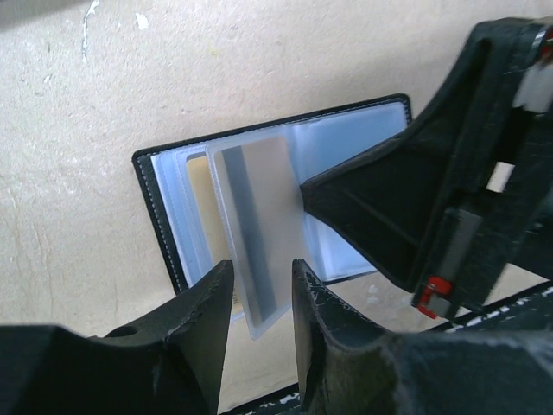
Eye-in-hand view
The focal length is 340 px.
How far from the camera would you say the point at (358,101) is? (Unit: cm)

around 19.6 centimetres

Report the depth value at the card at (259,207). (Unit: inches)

around 6.7 inches

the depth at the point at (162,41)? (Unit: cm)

around 16.8 centimetres

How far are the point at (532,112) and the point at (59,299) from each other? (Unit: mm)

around 222 millimetres

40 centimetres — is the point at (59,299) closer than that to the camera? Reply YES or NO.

YES

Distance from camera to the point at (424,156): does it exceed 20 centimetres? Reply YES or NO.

NO

